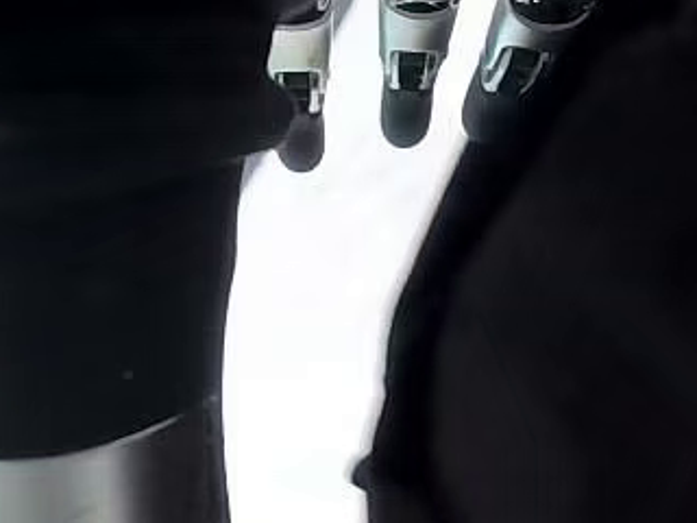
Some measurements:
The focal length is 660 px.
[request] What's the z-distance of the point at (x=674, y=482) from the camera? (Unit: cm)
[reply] approx. 8.5 centimetres
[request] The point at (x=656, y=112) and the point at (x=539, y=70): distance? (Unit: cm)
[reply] approx. 2.5 centimetres
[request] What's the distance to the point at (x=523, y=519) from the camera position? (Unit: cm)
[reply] approx. 11.0 centimetres
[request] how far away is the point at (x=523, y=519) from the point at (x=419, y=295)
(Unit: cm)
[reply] approx. 5.6 centimetres
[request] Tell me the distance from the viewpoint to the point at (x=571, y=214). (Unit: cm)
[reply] approx. 13.3 centimetres
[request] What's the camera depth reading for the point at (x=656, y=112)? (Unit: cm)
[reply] approx. 13.7 centimetres
